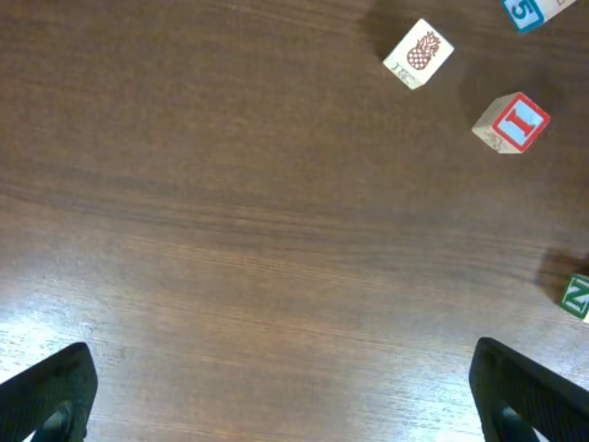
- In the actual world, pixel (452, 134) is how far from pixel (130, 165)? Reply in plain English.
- Straight-line distance, pixel (452, 134) to pixel (130, 165): 24.6 cm.
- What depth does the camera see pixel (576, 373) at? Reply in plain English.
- The estimated depth of pixel (576, 373) from the camera is 33.3 cm.
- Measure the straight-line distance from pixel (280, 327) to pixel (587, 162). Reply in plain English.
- The actual distance between pixel (280, 327) and pixel (587, 162) is close to 26.9 cm.
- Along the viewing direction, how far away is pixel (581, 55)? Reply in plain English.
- Seen from the camera, pixel (581, 55) lies at a depth of 29.3 cm.
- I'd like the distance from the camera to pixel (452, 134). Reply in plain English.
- Pixel (452, 134) sits 30.2 cm from the camera.
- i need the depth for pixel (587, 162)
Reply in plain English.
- From the lens, pixel (587, 162) is about 30.5 cm away.
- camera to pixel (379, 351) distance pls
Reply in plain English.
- The distance between the camera and pixel (379, 351) comes out to 33.0 cm.
